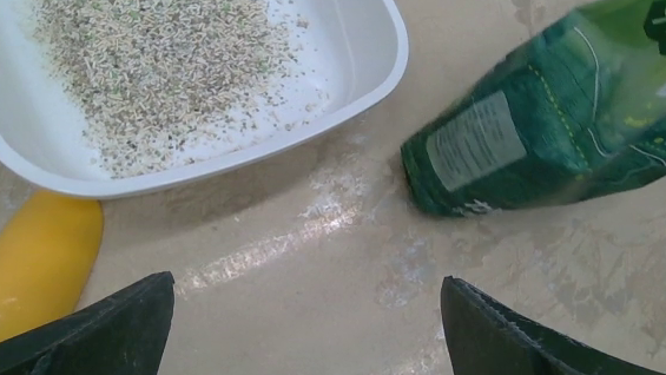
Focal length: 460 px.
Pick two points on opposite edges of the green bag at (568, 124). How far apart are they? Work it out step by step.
Actual size ≈ 10.3 cm
Opposite edges: (541, 33), (590, 197)
Apparent size = √((590 - 541)² + (197 - 33)²) = 171 px
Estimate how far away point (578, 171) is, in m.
0.246
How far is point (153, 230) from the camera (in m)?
0.317
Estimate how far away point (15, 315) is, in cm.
24.8
